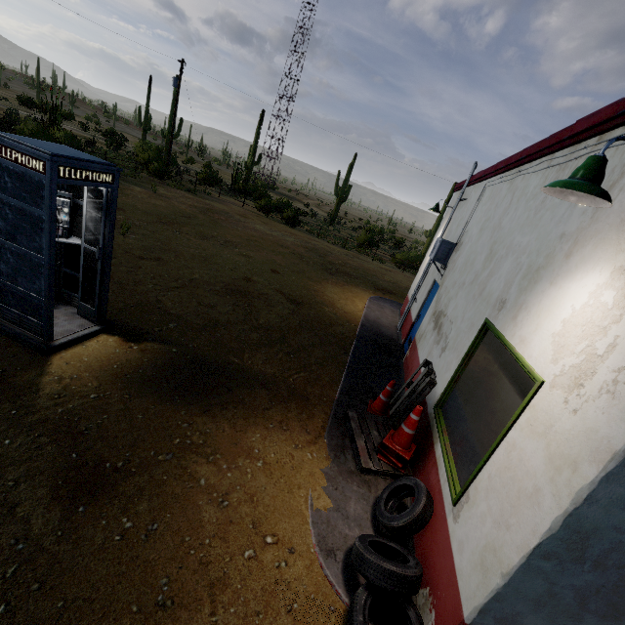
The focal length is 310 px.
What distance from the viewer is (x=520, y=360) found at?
9.96 feet

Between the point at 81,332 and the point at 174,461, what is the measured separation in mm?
2798

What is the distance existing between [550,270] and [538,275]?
186 millimetres

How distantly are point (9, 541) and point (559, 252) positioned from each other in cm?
561

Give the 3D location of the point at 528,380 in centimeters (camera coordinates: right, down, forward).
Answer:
(202, 63, 292)

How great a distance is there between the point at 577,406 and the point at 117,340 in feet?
19.8

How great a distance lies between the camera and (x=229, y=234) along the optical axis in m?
15.3

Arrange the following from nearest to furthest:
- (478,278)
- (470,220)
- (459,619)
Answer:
(459,619) → (478,278) → (470,220)

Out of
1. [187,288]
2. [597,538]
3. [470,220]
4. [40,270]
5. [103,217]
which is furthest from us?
[187,288]

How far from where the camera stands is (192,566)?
2814 mm

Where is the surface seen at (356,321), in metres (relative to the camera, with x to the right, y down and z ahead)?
(1.46, 0.30, 10.25)

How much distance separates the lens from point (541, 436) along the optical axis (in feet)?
7.88

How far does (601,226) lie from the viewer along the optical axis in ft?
8.89

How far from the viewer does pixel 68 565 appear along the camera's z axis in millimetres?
2559

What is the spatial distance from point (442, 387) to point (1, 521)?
516cm

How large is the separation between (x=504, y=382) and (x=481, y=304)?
1638 mm

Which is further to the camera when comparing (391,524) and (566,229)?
(391,524)

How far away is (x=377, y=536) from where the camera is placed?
3.45m

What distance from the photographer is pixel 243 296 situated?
891cm

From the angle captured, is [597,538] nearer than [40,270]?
Yes

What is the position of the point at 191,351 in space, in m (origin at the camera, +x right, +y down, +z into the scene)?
(-2.22, 0.71, 5.75)

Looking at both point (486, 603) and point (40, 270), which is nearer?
point (486, 603)

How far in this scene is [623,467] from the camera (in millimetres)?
1783
